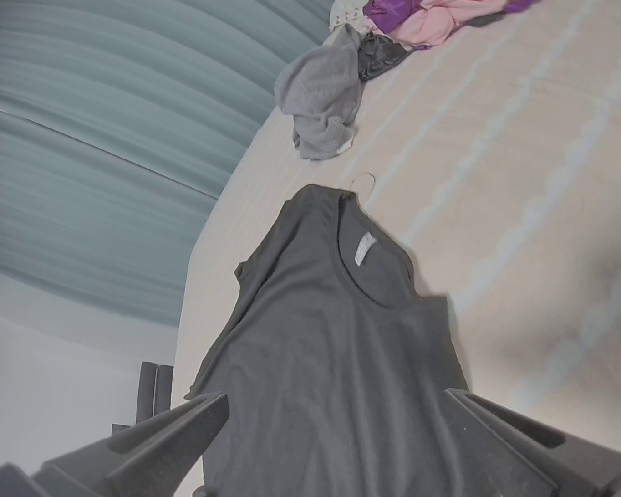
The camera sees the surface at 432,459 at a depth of 0.10 metres.
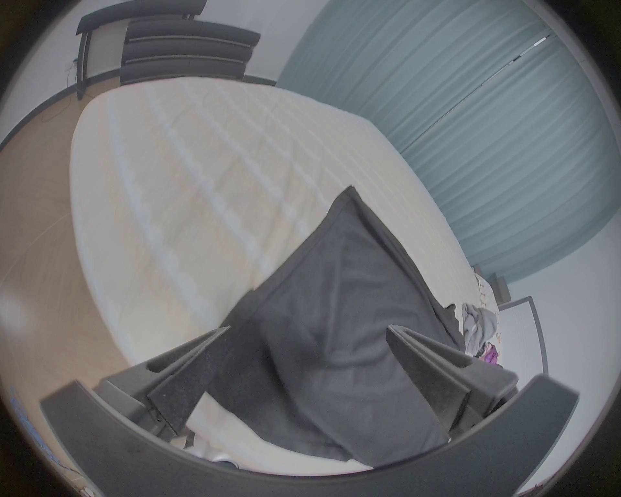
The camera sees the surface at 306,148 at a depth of 0.32 metres.
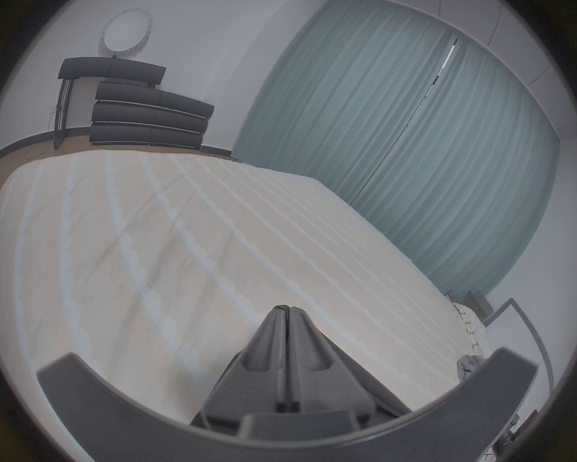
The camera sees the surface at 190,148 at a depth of 1.47 metres.
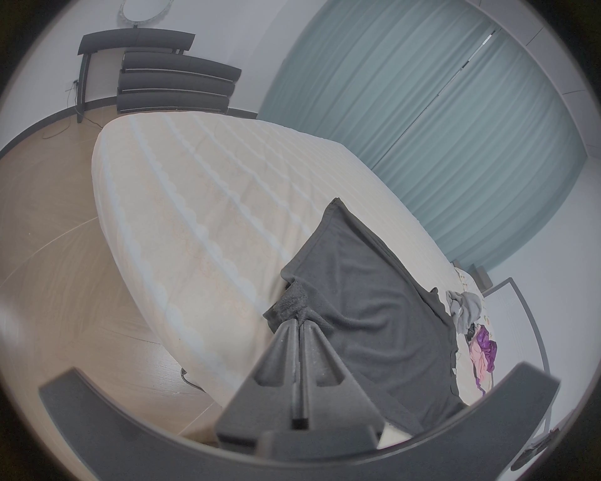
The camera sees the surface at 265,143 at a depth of 0.42 metres.
